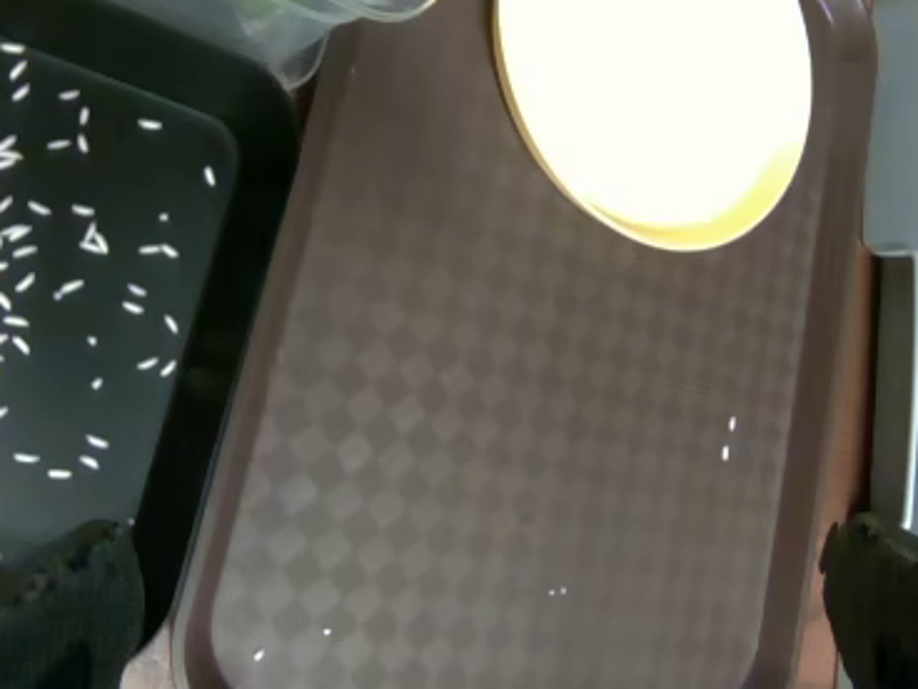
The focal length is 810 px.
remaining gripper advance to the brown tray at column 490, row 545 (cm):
17.7
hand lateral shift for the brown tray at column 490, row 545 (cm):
0.5 right
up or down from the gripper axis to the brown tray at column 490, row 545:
down
